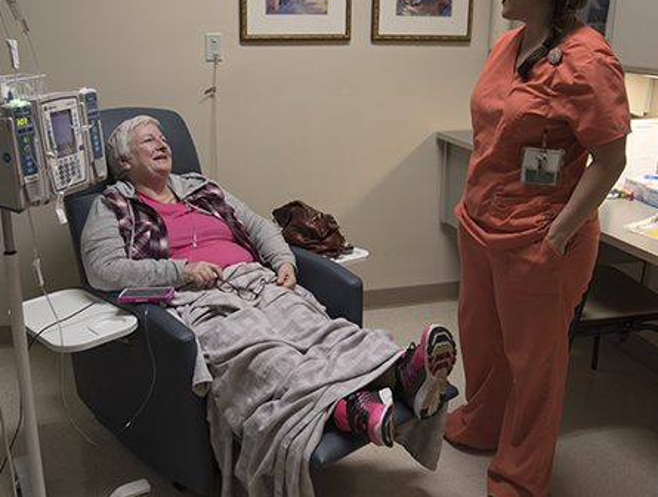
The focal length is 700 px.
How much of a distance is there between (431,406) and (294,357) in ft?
1.19

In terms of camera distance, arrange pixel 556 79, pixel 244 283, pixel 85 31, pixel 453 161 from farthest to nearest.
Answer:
pixel 453 161 → pixel 85 31 → pixel 244 283 → pixel 556 79

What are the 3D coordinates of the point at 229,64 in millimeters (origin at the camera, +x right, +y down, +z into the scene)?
(-411, -764, 2872)

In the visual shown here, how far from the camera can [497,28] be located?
314 cm

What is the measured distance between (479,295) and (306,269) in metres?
0.56

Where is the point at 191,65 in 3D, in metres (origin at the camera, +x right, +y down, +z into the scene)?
(-0.56, -0.75, 2.83)

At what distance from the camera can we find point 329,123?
3.10 m

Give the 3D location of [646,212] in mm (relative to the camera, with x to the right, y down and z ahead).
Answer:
(1107, -128, 2528)

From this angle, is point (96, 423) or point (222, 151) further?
point (222, 151)

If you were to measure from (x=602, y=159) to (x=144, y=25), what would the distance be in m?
1.82

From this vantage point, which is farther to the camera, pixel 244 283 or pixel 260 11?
pixel 260 11

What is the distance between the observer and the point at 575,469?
7.60 feet

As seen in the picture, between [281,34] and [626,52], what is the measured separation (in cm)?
131

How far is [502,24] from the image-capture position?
10.3 ft

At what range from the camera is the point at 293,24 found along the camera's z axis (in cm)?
290

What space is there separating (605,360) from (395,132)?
131 cm

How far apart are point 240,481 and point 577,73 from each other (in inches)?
52.5

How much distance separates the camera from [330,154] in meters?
3.15

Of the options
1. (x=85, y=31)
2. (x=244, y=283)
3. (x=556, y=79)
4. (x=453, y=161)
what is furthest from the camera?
(x=453, y=161)

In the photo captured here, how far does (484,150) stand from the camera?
198cm

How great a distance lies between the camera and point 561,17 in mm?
1811

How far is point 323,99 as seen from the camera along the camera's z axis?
10.0ft

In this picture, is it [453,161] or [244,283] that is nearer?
[244,283]
